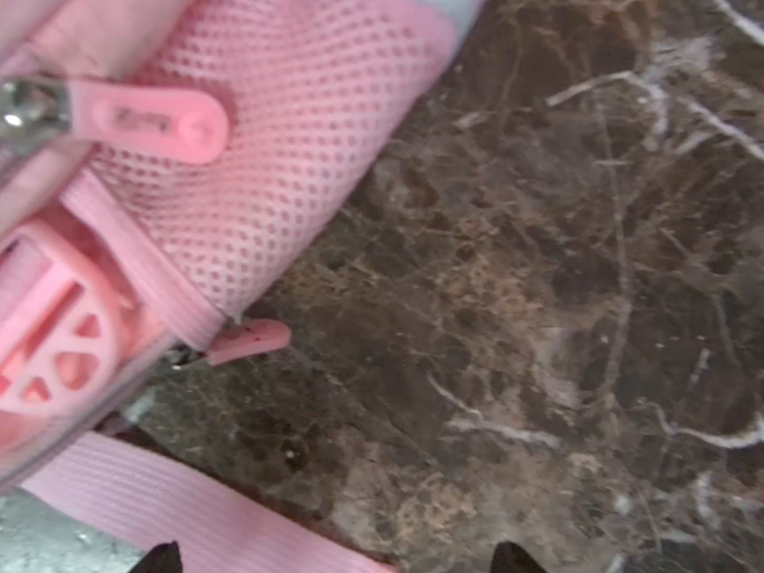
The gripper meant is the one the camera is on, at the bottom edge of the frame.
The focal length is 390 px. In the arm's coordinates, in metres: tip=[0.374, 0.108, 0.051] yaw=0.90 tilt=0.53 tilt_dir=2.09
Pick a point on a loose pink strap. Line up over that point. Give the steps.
Loose pink strap: pixel (214, 518)
Spot straight below the gripper: (305, 505)
Offset right in the picture: about -0.029 m
Offset up in the picture: about 0.000 m
Picture right, in the arm's axes = (cos(yaw), sin(yaw)) = (cos(0.90), sin(0.90)) = (0.622, 0.783)
Picture up, in the arm's axes = (-sin(yaw), cos(yaw)) = (-0.783, 0.622)
Move = offset right * picture right + offset up * picture up = -0.029 * (0.622, 0.783) + 0.000 * (-0.783, 0.622) = (-0.018, -0.023) m
New position = tip + move = (0.374, 0.108) + (-0.018, -0.023) = (0.356, 0.085) m
Distance to move = sqrt((-0.018)^2 + (-0.023)^2) = 0.029 m
Lined up already (within 0.02 m)? 0.029 >= 0.02, so no
